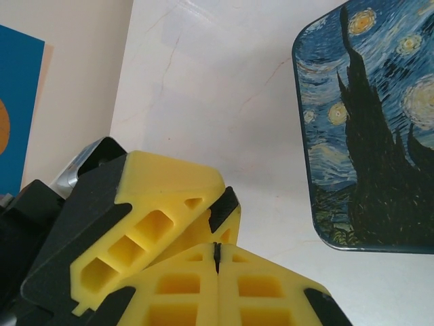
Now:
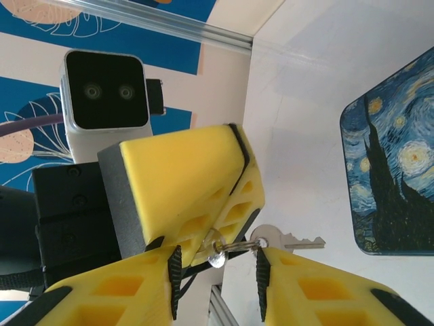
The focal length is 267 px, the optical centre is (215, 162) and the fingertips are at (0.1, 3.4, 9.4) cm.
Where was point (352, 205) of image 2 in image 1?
[312, 175]
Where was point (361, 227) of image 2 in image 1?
[326, 208]
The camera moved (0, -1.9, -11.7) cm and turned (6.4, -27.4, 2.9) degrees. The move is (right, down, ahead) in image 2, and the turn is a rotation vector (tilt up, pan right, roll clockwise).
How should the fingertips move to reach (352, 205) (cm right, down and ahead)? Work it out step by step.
Match in image 1: (312, 175)
Lens distortion: small
With the camera's turn undone = (312, 175) rotated by (-6.4, 27.4, -2.9) degrees = (510, 206)
Parallax in x = 510 − 352 = 158 px
Pixels from centre = 510 − 215 = 295 px
Depth = (focal length × move right − pixels from centre × move ahead) ÷ parallax = (267 × 0 − 295 × (-11.7)) ÷ 158 = (0 − (-3451.5)) ÷ 158 = 3451.5 ÷ 158 = 21.8 cm
Right of the camera = (x − centre x) × depth ÷ focal length = (352 − 215) × 21.8 ÷ 267 = 11.2 cm
Down from the camera = (y − centre y) × depth ÷ focal length = (205 − 162) × 21.8 ÷ 267 = 3.5 cm
From the fingertips = (right, down, depth) − fingertips = (11.2, 3.5, 21.8) − (0.1, 3.4, 9.4) = (11.1, 0.1, 12.4) cm
Between the fingers? no
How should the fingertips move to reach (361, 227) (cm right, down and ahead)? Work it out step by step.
Match in image 1: (326, 208)
Lens distortion: small
With the camera's turn undone = (326, 208) rotated by (-6.4, 27.4, -2.9) degrees = (547, 256)
Parallax in x = 547 − 361 = 186 px
Pixels from centre = 547 − 215 = 332 px
Depth = (focal length × move right − pixels from centre × move ahead) ÷ parallax = (267 × 0 − 332 × (-11.7)) ÷ 186 = (0 − (-3884.4)) ÷ 186 = 3884.4 ÷ 186 = 20.9 cm
Right of the camera = (x − centre x) × depth ÷ focal length = (361 − 215) × 20.9 ÷ 267 = 11.4 cm
Down from the camera = (y − centre y) × depth ÷ focal length = (227 − 162) × 20.9 ÷ 267 = 5.1 cm
From the fingertips = (right, down, depth) − fingertips = (11.4, 5.1, 20.9) − (0.1, 3.4, 9.4) = (11.3, 1.7, 11.5) cm
Between the fingers? no
